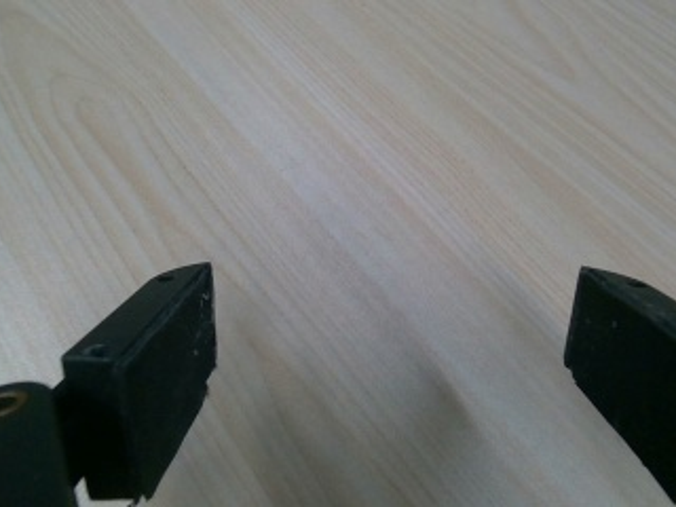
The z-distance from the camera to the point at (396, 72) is 17.5 cm.
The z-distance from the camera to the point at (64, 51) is 16.3 cm.
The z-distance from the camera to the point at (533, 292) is 14.1 cm.
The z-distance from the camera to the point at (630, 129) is 17.5 cm.
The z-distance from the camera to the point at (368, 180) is 15.2 cm.
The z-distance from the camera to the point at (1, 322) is 12.1 cm.
